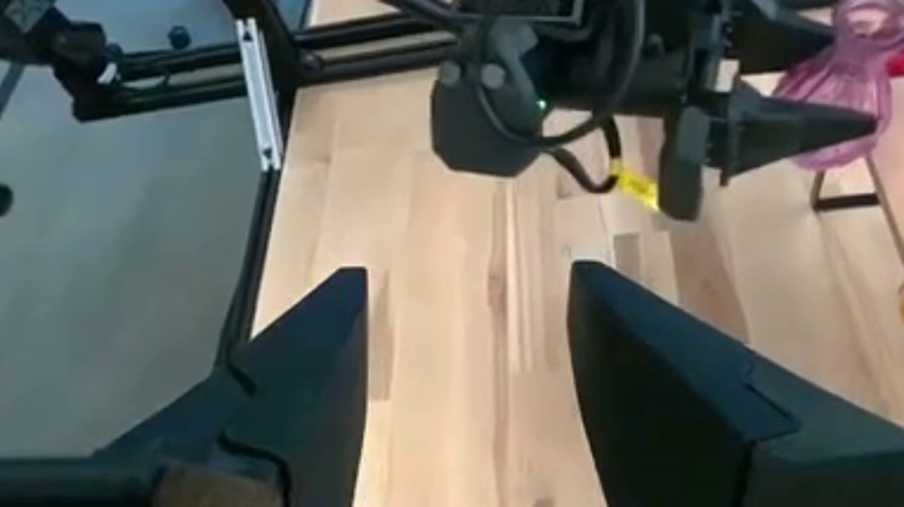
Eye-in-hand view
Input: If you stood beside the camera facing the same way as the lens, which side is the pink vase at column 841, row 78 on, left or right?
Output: Right.
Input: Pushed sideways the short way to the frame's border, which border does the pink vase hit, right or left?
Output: Right.
